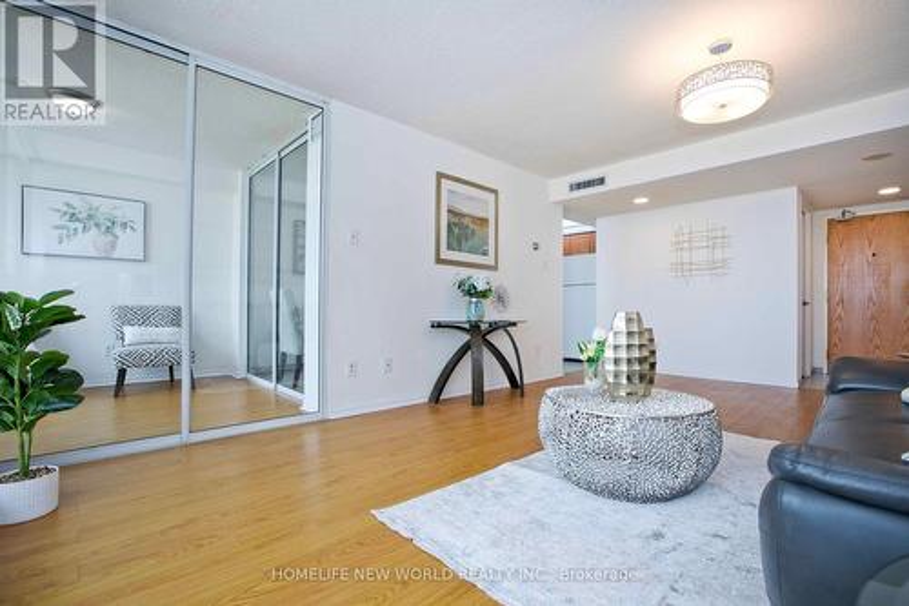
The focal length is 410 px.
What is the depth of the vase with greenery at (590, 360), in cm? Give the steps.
Opposite edges: (598, 327), (591, 387)
Physical size: about 32.6 cm
Size in pixels = sqrt((598 - 591)^2 + (387 - 327)^2) = 60 px
Depth = focal length * physical size / size in pixels = 410 * 32.6 / 60 = 222.8 cm
